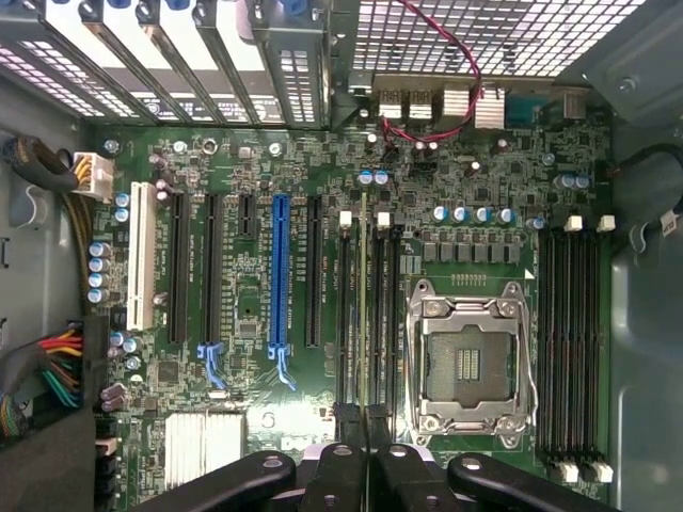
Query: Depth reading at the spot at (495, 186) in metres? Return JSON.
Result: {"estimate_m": 0.262}
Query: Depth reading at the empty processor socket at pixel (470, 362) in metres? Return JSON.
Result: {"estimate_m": 0.256}
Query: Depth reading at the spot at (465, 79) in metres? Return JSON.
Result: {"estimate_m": 0.228}
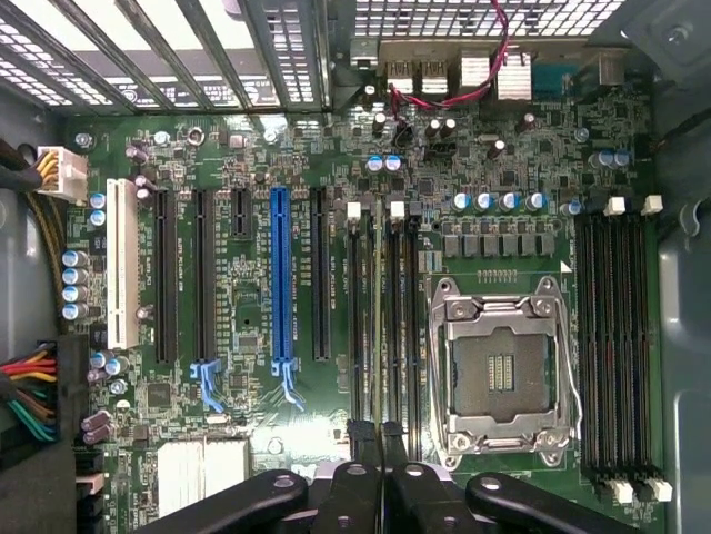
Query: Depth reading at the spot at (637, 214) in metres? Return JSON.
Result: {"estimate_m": 0.228}
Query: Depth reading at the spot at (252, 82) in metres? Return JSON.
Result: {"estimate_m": 0.204}
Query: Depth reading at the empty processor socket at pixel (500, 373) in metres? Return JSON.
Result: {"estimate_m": 0.234}
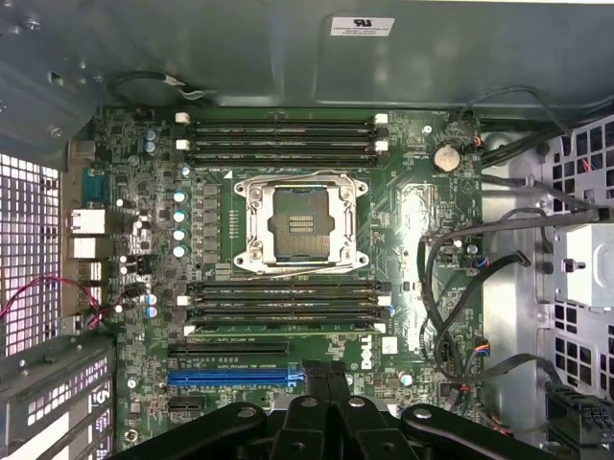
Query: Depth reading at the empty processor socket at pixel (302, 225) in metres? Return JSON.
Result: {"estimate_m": 0.291}
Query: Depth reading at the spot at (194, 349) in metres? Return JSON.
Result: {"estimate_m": 0.281}
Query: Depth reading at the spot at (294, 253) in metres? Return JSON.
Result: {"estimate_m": 0.290}
